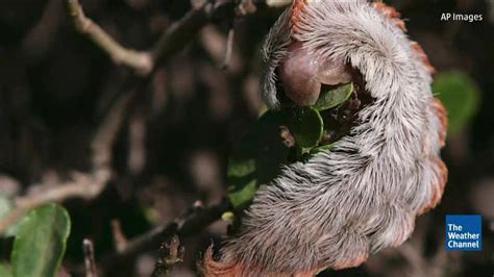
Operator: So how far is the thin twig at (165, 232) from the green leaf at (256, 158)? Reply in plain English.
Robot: The thin twig at (165, 232) and the green leaf at (256, 158) are 1.3 cm apart.
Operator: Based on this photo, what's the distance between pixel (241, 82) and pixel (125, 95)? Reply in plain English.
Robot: Measured in 3D, the distance from pixel (241, 82) to pixel (125, 95) is 2.5 cm.
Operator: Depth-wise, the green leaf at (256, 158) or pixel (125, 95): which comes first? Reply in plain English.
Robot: Depth-wise, of the green leaf at (256, 158) and pixel (125, 95), the nearer is the green leaf at (256, 158).
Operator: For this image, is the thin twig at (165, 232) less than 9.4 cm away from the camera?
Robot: no
